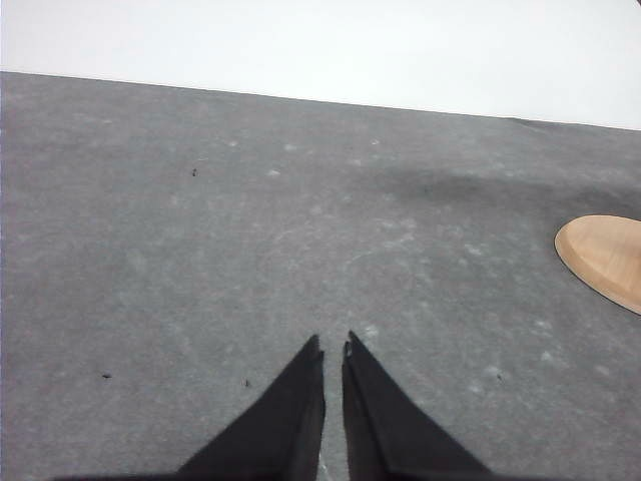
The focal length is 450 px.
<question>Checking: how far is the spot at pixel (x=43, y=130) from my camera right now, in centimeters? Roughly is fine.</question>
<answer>About 49 centimeters.</answer>
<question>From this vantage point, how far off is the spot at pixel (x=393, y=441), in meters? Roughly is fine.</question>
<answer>About 0.08 meters.</answer>
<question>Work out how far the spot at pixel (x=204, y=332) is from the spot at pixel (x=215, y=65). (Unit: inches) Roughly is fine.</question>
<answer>About 20 inches.</answer>
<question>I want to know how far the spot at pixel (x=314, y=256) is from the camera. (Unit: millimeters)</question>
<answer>About 357 millimeters.</answer>
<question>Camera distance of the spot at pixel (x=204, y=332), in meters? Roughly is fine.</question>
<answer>About 0.28 meters.</answer>
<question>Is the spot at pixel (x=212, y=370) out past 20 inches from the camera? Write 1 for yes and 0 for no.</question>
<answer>0</answer>
